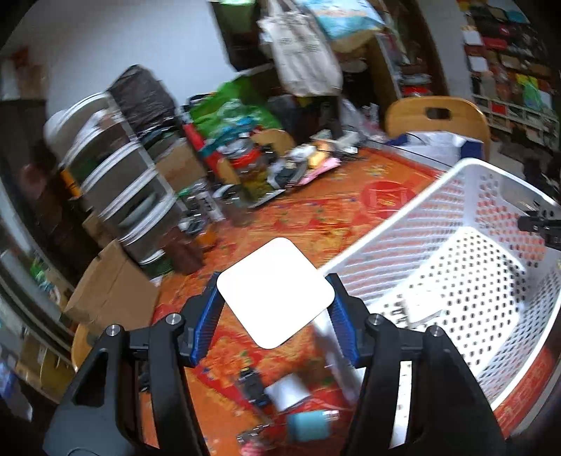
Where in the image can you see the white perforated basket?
(466, 267)

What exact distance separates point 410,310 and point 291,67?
86.9 cm

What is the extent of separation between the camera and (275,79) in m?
1.11

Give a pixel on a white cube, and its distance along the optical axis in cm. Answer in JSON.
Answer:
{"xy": [288, 391], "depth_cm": 20.5}

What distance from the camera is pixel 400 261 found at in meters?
0.24

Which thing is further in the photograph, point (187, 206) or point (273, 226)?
point (187, 206)

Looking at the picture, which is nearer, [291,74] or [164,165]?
[291,74]

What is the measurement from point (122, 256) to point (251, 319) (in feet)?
1.79

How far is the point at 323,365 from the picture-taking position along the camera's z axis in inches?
9.41

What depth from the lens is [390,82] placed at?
1633 millimetres

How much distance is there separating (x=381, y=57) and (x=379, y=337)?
240.4 centimetres

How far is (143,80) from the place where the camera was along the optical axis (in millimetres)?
746

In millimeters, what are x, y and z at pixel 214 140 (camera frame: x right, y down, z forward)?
(-306, -416, 1021)

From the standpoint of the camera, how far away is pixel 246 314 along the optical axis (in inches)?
3.71

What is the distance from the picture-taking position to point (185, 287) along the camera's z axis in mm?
514

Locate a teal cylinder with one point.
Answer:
[310, 424]

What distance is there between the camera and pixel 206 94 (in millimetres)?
1144

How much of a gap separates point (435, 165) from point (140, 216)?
831 mm

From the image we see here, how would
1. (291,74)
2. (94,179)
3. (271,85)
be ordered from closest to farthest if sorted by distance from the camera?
(94,179) < (291,74) < (271,85)

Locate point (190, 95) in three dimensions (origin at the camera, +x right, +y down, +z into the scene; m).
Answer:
(-0.528, -0.797, 1.121)
